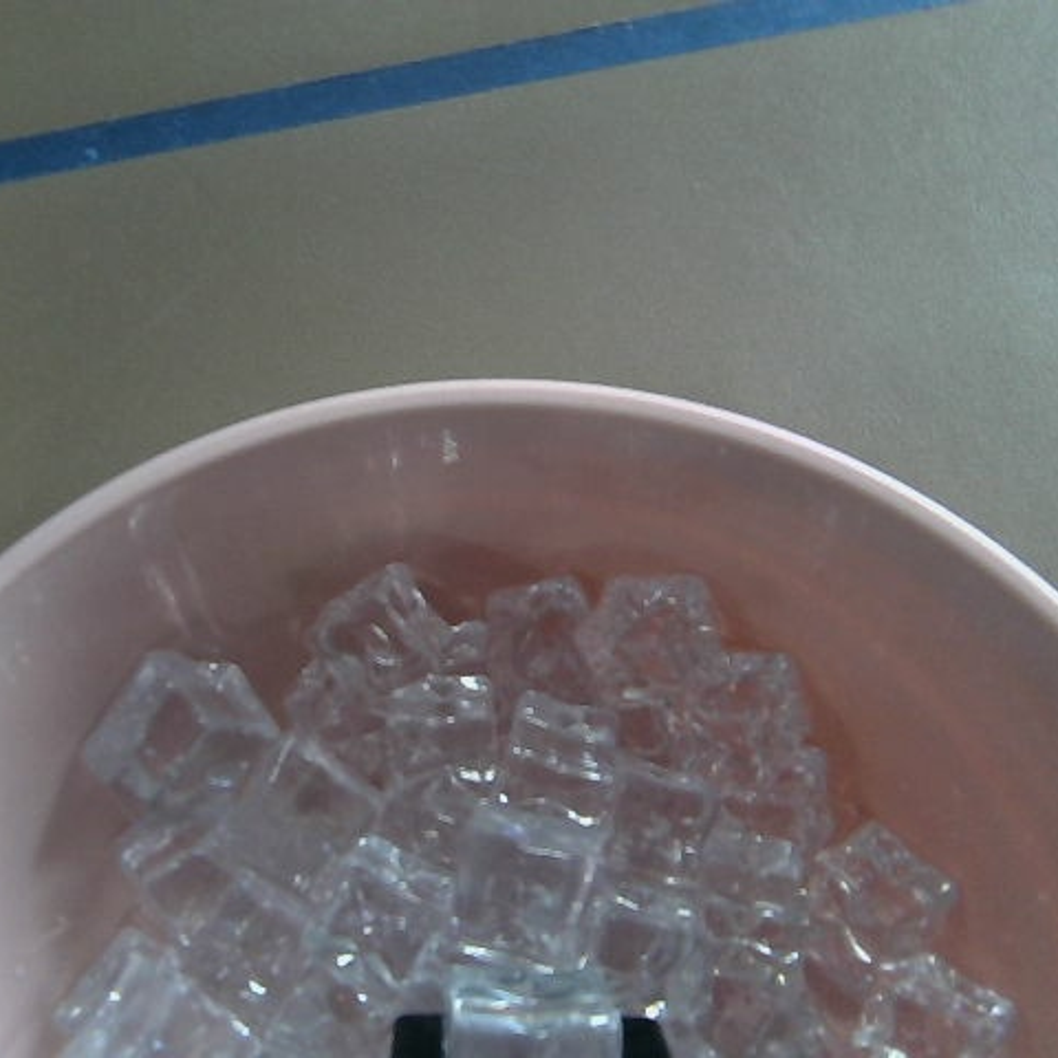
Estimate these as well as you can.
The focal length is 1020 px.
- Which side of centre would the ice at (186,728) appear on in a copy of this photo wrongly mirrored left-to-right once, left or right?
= right
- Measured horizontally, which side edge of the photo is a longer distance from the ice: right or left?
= right
